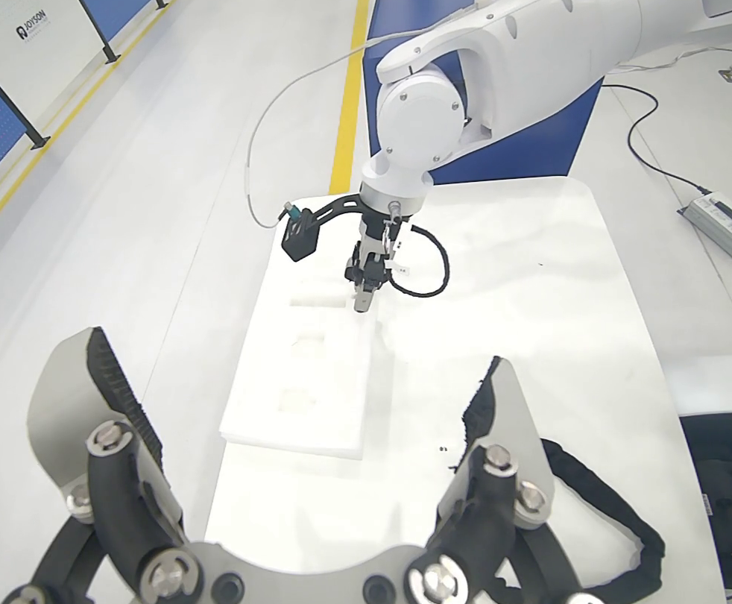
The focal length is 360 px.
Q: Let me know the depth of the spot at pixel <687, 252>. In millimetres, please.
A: 1402 mm
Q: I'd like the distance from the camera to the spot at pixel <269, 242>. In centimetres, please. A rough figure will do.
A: 160 cm
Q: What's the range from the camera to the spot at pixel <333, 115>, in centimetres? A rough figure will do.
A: 218 cm
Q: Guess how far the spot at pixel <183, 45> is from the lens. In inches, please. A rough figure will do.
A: 130 in
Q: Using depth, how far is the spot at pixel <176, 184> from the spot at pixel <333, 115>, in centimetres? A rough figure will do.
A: 100 cm
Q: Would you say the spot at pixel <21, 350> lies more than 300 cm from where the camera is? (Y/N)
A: N
